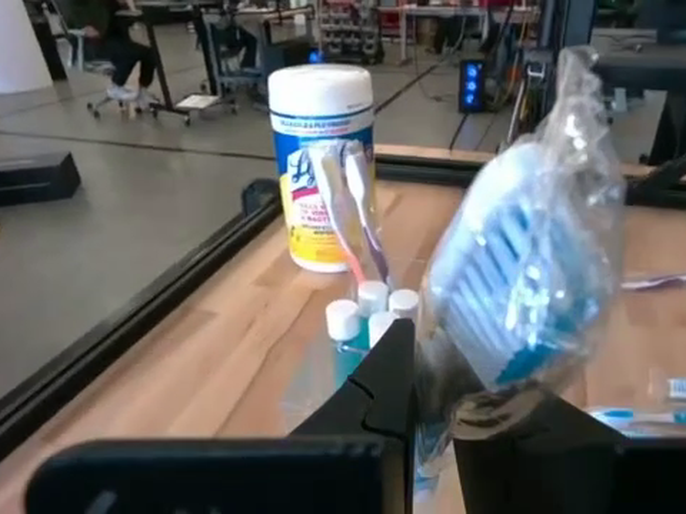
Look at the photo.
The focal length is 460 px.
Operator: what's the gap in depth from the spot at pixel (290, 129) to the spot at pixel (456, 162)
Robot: 11.1 in
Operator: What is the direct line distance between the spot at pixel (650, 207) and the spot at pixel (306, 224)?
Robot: 20.7 in
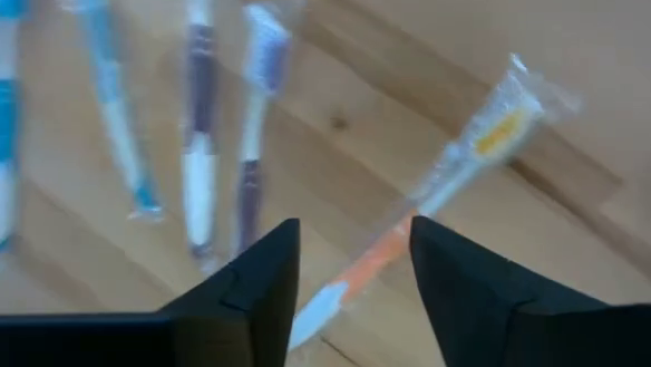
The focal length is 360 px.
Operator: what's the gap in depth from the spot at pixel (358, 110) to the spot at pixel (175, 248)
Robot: 2.0 in
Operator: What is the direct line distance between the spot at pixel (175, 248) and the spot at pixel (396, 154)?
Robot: 5.6 in
